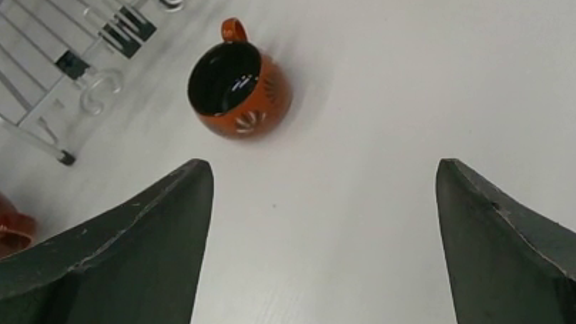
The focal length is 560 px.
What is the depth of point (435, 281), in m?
0.38
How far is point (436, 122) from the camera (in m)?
0.44
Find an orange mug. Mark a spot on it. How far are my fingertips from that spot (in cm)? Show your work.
Where the fingertips would meet: at (322, 170), depth: about 14.9 cm
Orange mug: at (243, 107), depth: about 44.8 cm
Forward = object depth - fingertip depth = 44.8 - 14.9 = 29.9 cm
Right of the fingertips: about -7.1 cm
Down from the fingertips: about -0.9 cm
Distance = sqrt(forward^2 + right^2 + down^2) = sqrt(29.9^2 + (-7.1)^2 + (-0.9)^2) = 30.7 cm
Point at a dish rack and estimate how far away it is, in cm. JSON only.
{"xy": [43, 32], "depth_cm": 70.1}
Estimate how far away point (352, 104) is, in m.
0.48
